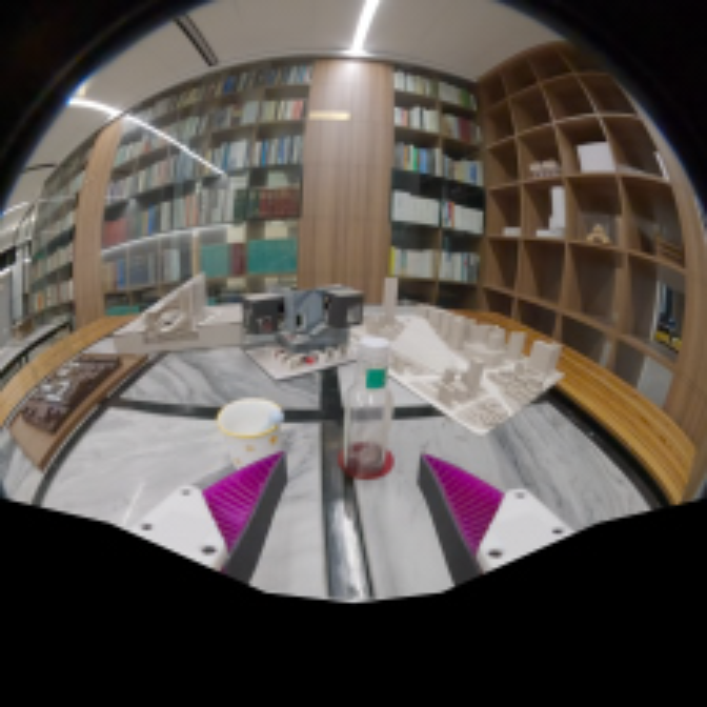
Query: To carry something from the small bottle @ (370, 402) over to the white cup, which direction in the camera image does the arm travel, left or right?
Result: left
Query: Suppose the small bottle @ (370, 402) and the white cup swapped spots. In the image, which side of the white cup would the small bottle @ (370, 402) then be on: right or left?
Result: left
